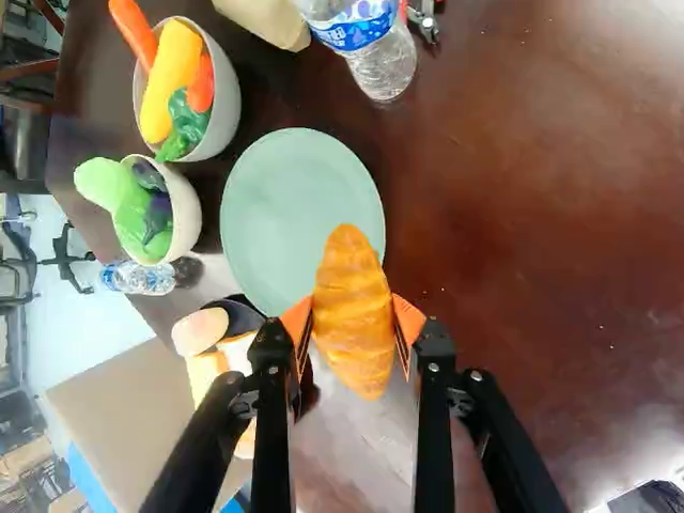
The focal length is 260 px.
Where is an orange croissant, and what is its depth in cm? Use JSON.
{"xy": [353, 296], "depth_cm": 16.7}
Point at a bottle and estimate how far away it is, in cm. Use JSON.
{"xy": [364, 31], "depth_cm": 17.1}
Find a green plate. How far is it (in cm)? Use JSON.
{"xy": [297, 184], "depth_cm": 32.1}
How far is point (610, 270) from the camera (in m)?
0.216
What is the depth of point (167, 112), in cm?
31.6
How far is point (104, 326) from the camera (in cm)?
230.5
